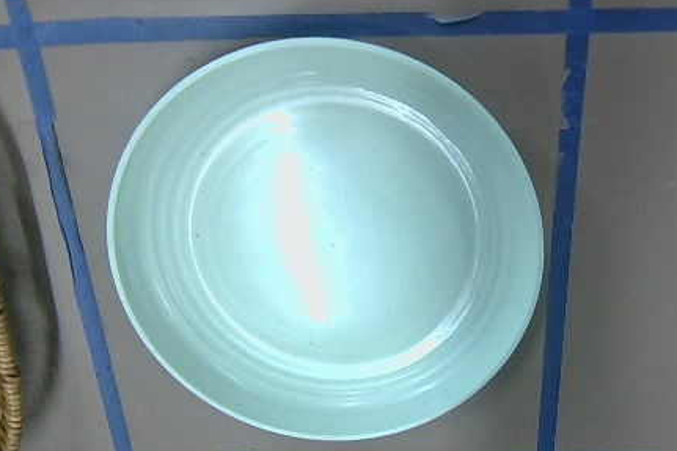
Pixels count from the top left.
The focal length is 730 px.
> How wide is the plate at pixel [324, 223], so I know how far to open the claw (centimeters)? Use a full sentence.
The true width of the plate at pixel [324, 223] is 19.3 cm.
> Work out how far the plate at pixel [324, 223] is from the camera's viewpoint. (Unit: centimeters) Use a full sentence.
From where the picture was taken, the plate at pixel [324, 223] is about 34.4 cm away.
